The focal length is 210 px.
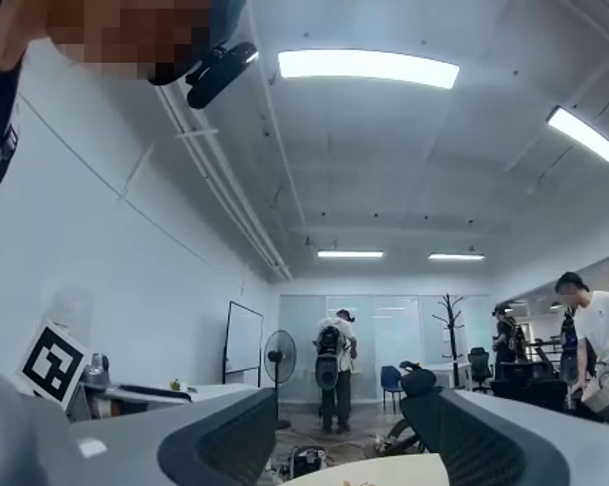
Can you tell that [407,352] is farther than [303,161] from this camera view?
Yes

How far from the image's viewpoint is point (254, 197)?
397.0cm

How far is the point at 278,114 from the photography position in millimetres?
2652

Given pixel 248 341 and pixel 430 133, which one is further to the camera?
pixel 248 341

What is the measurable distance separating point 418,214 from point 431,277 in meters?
1.736

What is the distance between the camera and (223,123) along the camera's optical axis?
276.4 centimetres

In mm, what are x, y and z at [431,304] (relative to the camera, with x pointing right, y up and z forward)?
(2942, -1374, 4280)

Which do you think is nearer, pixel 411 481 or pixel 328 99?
pixel 411 481

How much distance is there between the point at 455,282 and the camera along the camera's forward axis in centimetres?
440.2

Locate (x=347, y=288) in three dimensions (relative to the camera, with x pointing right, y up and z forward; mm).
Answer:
(974, -1048, 4828)

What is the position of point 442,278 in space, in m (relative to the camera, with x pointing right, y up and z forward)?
(3.383, -0.788, 4.523)

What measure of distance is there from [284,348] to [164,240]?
85.99 inches

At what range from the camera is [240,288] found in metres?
3.639

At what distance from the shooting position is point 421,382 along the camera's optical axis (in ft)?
3.102

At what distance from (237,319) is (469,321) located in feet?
16.487

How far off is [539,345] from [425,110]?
4174 millimetres

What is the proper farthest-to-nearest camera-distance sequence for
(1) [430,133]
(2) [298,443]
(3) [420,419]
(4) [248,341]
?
(4) [248,341] > (1) [430,133] > (2) [298,443] > (3) [420,419]

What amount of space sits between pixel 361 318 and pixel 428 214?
2.695m

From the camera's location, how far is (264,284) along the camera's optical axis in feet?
15.408

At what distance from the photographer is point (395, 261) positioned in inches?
195.03

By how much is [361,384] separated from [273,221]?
3.863 metres

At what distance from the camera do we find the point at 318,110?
2539mm

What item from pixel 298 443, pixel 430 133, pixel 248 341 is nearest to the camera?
pixel 298 443
